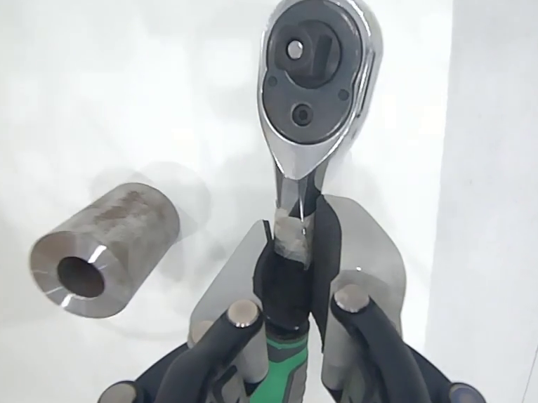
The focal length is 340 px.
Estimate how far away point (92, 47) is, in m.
0.131
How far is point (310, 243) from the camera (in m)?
0.114
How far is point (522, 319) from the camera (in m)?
0.877
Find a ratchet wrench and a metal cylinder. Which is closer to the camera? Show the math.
Ratchet wrench: pixel (319, 88), depth ≈ 9.0 cm
Metal cylinder: pixel (103, 258), depth ≈ 11.4 cm
Compare the depths: 9.0 < 11.4
Answer: ratchet wrench
